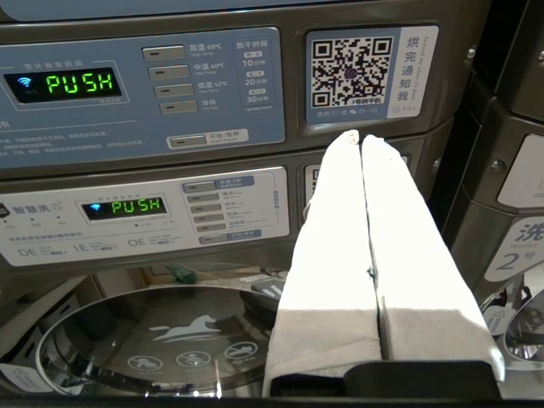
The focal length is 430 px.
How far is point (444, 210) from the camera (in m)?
0.590
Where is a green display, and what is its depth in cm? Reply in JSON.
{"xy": [80, 84], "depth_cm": 30.1}
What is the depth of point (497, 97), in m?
0.437
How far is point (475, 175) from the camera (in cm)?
50.8
